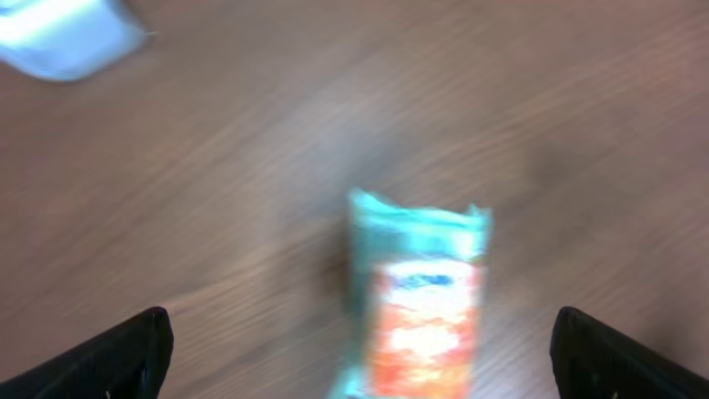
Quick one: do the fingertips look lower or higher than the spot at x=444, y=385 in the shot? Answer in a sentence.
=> In the shot, the fingertips appear higher than the spot at x=444, y=385.
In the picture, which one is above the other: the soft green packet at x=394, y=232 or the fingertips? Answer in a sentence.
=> In the picture, the soft green packet at x=394, y=232 is above the fingertips.
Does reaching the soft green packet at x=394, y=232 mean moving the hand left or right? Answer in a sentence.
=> The soft green packet at x=394, y=232 lies to the gripper's right.
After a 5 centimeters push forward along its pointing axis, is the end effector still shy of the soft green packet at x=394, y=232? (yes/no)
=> yes
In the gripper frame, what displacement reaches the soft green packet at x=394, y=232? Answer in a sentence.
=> The fingertips will meet the soft green packet at x=394, y=232 after a gripper-frame move of 2.4 centimeters right, 3.9 centimeters down and 11.3 centimeters forward.
